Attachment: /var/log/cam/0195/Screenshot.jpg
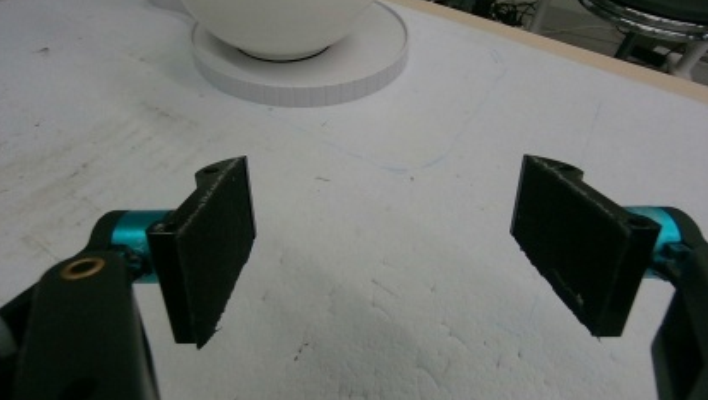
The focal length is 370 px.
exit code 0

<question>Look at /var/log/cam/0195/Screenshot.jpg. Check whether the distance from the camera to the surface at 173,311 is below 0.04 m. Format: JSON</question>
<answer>{"answer": false}</answer>
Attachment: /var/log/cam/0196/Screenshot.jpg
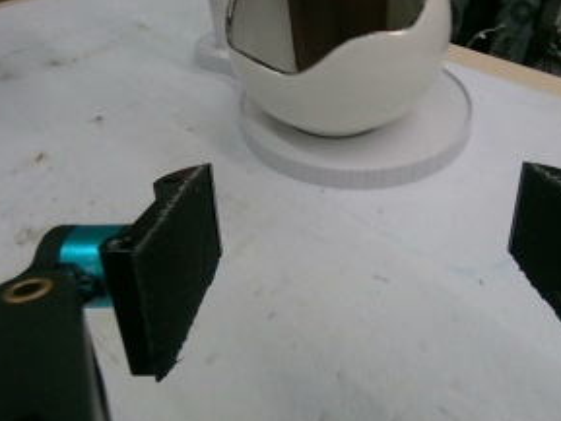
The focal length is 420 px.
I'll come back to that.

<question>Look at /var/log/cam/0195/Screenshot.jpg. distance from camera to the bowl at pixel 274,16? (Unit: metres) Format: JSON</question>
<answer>{"answer_m": 0.209}</answer>
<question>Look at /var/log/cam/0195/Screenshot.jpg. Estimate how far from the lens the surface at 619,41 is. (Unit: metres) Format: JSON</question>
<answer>{"answer_m": 1.700}</answer>
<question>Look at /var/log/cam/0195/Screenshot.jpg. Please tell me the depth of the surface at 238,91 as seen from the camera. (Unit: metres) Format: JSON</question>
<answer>{"answer_m": 0.244}</answer>
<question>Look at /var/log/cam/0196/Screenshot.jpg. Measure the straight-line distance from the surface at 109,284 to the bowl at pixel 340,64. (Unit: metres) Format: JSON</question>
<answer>{"answer_m": 0.166}</answer>
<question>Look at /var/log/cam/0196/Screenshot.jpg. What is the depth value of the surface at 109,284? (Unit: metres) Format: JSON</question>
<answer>{"answer_m": 0.079}</answer>
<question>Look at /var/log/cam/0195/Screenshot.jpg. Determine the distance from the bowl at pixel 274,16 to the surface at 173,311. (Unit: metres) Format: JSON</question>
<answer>{"answer_m": 0.184}</answer>
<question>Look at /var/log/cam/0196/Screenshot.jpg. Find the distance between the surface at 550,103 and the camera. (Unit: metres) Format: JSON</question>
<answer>{"answer_m": 0.301}</answer>
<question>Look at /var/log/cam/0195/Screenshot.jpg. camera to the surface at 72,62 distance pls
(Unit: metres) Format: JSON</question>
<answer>{"answer_m": 0.266}</answer>
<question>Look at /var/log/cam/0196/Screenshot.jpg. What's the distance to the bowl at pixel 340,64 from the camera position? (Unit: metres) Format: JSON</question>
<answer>{"answer_m": 0.207}</answer>
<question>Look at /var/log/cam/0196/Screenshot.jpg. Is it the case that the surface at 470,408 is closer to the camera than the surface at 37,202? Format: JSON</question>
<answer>{"answer": true}</answer>
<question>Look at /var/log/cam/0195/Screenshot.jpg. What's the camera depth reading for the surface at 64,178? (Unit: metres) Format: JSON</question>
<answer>{"answer_m": 0.193}</answer>
